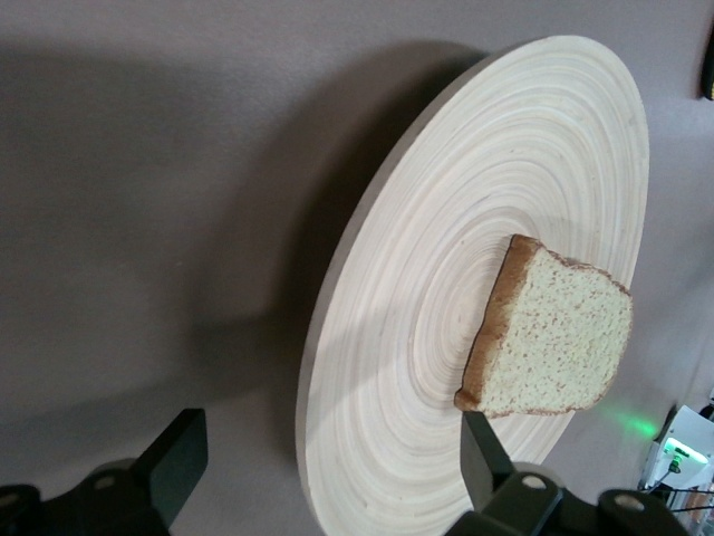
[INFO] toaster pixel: toaster not found
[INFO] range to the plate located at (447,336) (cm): 26
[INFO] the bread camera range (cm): 29
